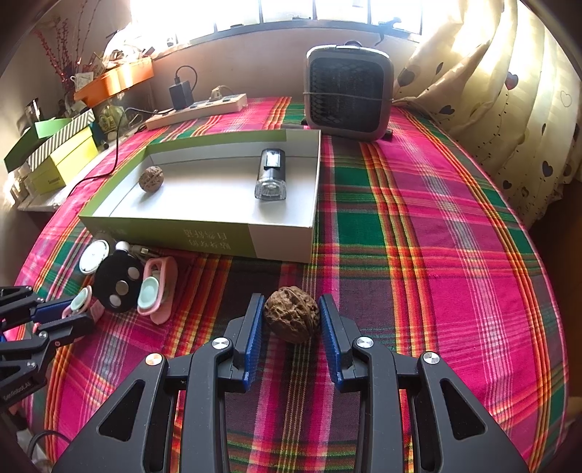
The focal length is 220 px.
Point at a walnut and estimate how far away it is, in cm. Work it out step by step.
Location: (291, 312)
Edge pixels: (270, 295), (313, 332)
Apparent span = sqrt((313 - 270)^2 + (332 - 295)^2) = 57 px
True span ≈ 2.9 cm
Depth = focal length * true span / apparent span = 220 * 2.9 / 57 = 11.2 cm
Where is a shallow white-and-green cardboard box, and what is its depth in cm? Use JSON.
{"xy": [204, 207], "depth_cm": 19.6}
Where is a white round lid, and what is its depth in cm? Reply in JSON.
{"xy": [98, 250], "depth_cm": 13.1}
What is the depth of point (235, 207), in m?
0.192
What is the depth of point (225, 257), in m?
0.160
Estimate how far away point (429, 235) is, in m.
0.162
